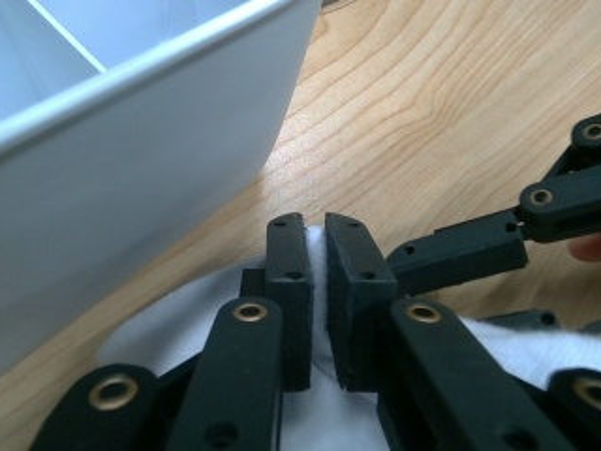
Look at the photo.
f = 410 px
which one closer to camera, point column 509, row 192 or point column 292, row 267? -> Pretty sure it's point column 292, row 267.
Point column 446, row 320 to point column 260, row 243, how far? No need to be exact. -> They're about 138 millimetres apart.
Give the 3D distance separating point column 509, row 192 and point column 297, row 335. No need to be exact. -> Somewhere around 210 millimetres.
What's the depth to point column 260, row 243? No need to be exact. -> Its depth is about 202 millimetres.
